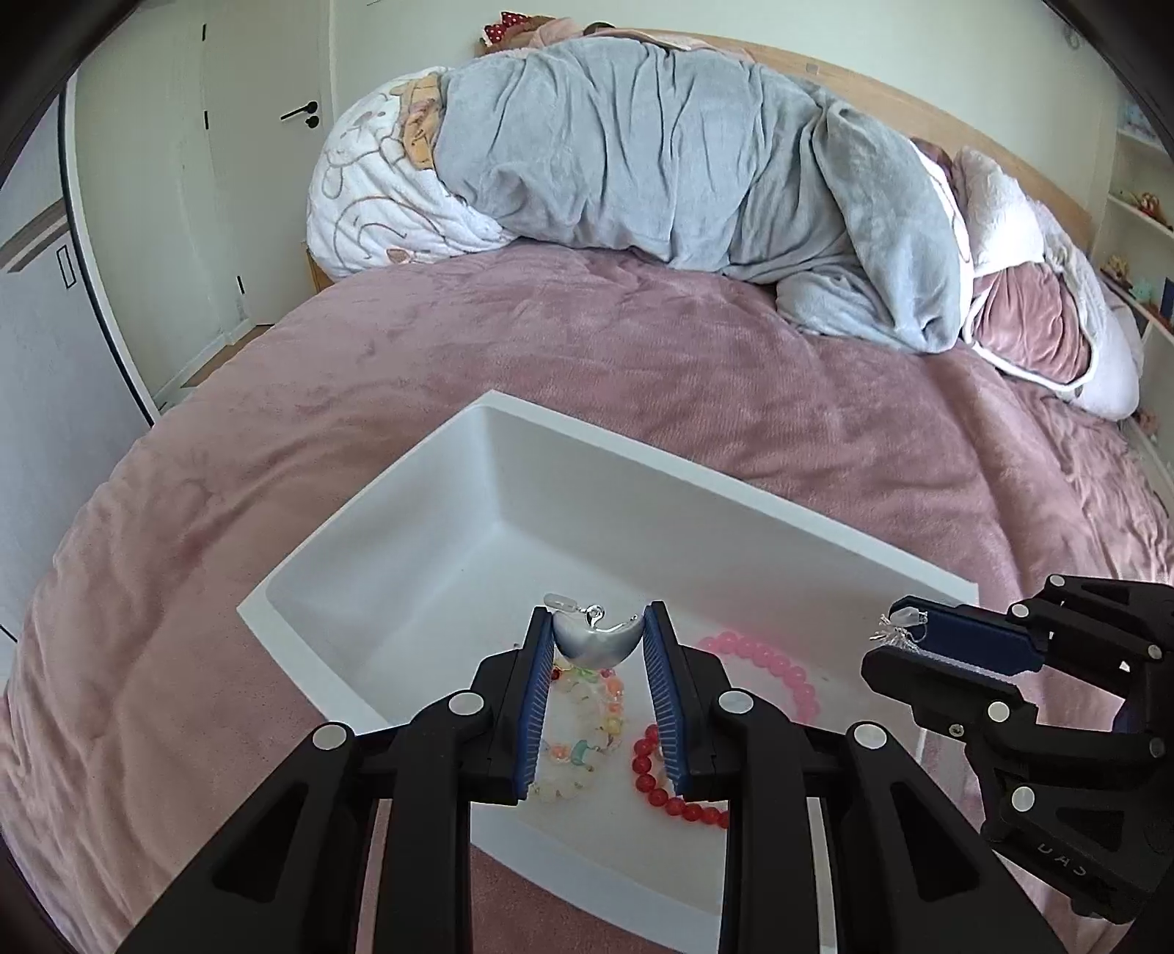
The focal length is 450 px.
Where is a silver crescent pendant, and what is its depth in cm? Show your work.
Location: (596, 643)
Edges: (552, 627), (636, 646)
Size in the image = sqrt((636 - 552)**2 + (646 - 627)**2) = 86 px
True size ~ 2.3 cm
Depth = focal length * true size / size in the image = 450 * 2.3 / 86 = 12.0 cm
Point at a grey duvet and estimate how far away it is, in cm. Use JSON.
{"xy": [698, 147], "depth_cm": 48.9}
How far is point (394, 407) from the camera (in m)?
0.364
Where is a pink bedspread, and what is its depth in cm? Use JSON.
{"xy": [734, 353], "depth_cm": 46.3}
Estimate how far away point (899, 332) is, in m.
0.463
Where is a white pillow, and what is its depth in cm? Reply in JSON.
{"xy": [367, 213], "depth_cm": 52.3}
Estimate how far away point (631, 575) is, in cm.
27.3
